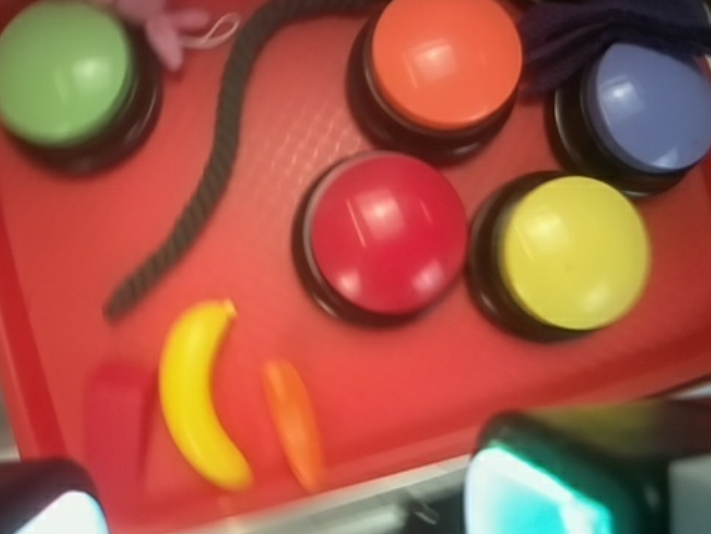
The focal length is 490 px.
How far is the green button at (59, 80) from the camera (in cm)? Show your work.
True size ≈ 7.2 cm
Edges: (59, 0), (59, 145)
Size in pixels = 145 - 0 = 145 px
Distance from the camera = focal length * true size / size in pixels = 490 * 7.2 / 145 = 24.3 cm
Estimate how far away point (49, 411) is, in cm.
25.8
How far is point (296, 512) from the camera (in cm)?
25.9
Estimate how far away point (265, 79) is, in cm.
26.0
